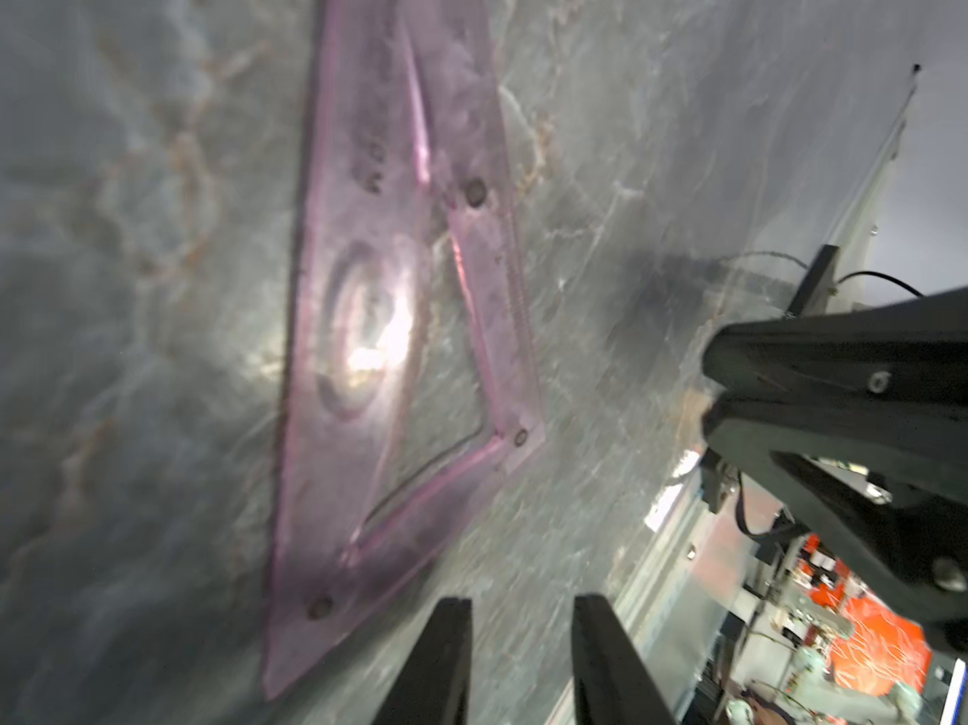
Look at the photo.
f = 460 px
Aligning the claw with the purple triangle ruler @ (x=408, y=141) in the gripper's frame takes 1.4 cm to the left and 8.5 cm up.
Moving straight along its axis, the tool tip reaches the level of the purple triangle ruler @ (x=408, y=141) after 0.6 cm.
